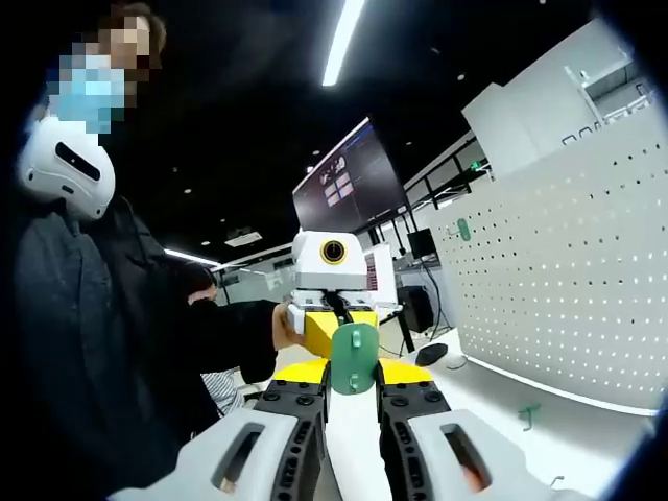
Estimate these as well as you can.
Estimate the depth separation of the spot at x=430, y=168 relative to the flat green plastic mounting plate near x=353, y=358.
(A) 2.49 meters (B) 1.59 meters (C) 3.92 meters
(C)
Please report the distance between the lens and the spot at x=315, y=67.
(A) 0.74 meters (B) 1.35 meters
(B)
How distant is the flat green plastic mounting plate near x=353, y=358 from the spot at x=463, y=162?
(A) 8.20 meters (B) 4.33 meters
(B)
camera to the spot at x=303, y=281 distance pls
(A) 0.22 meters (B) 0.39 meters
(A)
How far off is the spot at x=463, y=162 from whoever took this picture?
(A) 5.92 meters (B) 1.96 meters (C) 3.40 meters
(C)
